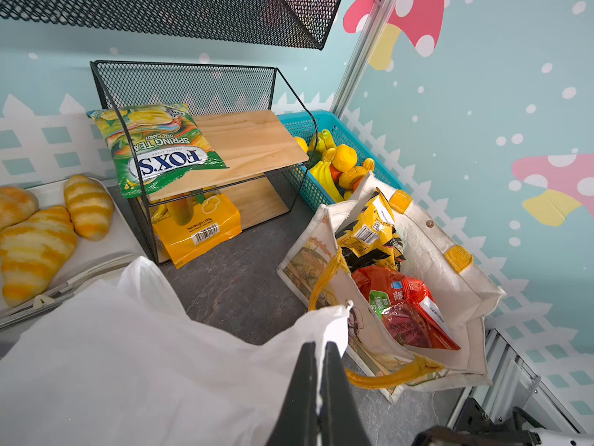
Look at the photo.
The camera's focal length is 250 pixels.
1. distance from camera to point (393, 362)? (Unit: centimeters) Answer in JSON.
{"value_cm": 33.6}
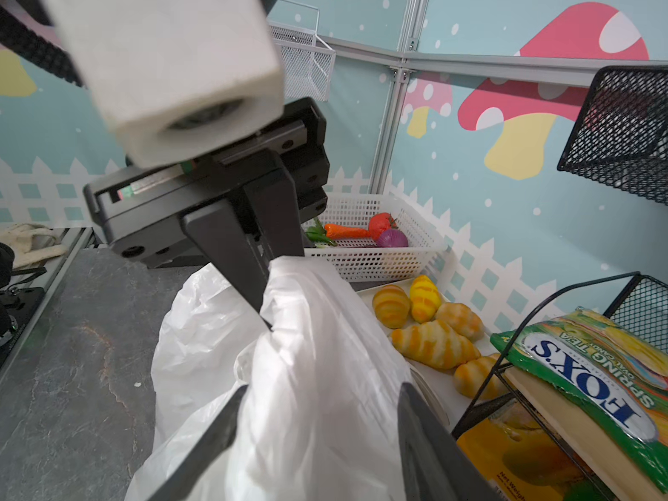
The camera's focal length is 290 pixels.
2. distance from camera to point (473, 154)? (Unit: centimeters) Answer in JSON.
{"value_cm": 57.1}
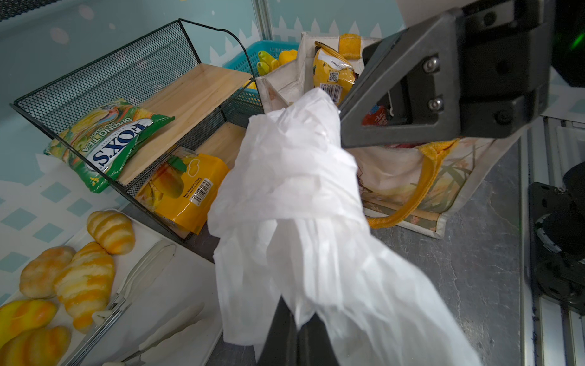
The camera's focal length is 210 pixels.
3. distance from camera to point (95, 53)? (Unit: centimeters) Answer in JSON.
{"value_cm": 39.9}
